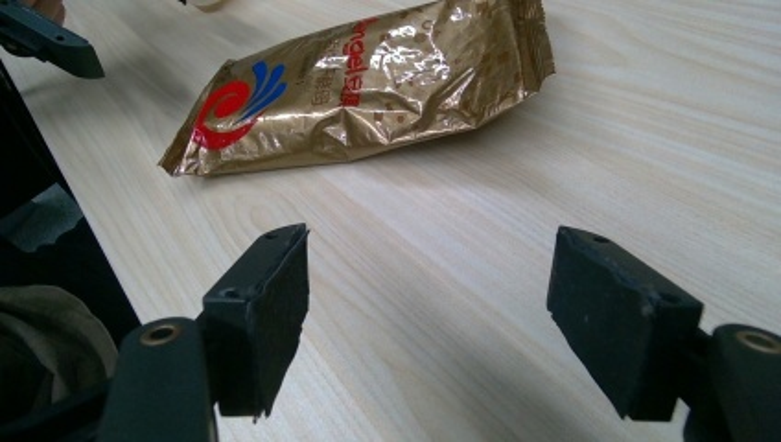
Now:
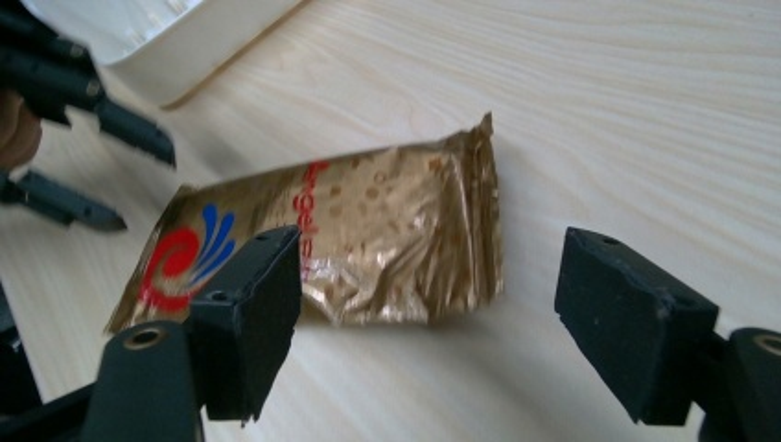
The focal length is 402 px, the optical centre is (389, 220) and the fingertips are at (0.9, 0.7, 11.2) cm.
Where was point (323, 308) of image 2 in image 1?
[372, 131]
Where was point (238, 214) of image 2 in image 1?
[288, 64]
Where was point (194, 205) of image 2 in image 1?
[241, 66]
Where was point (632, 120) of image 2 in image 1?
out of view
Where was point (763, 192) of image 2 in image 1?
out of view
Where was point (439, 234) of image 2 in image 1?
[486, 60]
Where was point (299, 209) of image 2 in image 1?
[348, 53]
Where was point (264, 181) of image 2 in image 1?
[311, 38]
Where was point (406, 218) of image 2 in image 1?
[453, 54]
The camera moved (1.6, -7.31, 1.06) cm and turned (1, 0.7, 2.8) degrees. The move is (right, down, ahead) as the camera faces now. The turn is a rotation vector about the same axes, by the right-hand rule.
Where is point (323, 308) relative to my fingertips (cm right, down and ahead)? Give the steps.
Match in image 1: (372, 131)
Lens distortion: small
Without the rotation = (372, 131) rotated by (-1, -0.7, -2.8) degrees = (363, 139)
Shift in y = 139 − 308 = -169 px
Pixels from centre = 139 − 220 = -81 px
Depth = (focal length × move down − pixels from centre × move ahead) ÷ shift = (402 × (-7.31) − (-81) × 1.06) ÷ (-169) = (-2938.62 − (-85.86)) ÷ (-169) = -2852.76 ÷ (-169) = 16.9 cm
Right of the camera = (x − centre x) × depth ÷ focal length = (323 − 389) × 16.9 ÷ 402 = -2.8 cm
Down from the camera = (y − centre y) × depth ÷ focal length = (308 − 220) × 16.9 ÷ 402 = 3.7 cm
From the fingertips = (right, down, depth) − fingertips = (-2.8, 3.7, 16.9) − (0.9, 0.7, 11.2) = (-3.7, 3.0, 5.7) cm
Between the fingers? no
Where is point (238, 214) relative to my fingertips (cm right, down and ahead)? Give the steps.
Match in image 1: (288, 64)
Lens distortion: small
Without the rotation = (288, 64) rotated by (-1, -0.7, -2.8) degrees = (276, 77)
Shift in y = 77 − 214 = -137 px
Pixels from centre = 77 − 220 = -143 px
Depth = (focal length × move down − pixels from centre × move ahead) ÷ shift = (402 × (-7.31) − (-143) × 1.06) ÷ (-137) = (-2938.62 − (-151.58)) ÷ (-137) = -2787.04 ÷ (-137) = 20.3 cm
Right of the camera = (x − centre x) × depth ÷ focal length = (238 − 389) × 20.3 ÷ 402 = -7.6 cm
Down from the camera = (y − centre y) × depth ÷ focal length = (214 − 220) × 20.3 ÷ 402 = -0.3 cm
From the fingertips = (right, down, depth) − fingertips = (-7.6, -0.3, 20.3) − (0.9, 0.7, 11.2) = (-8.5, -1.0, 9.1) cm
Between the fingers? no
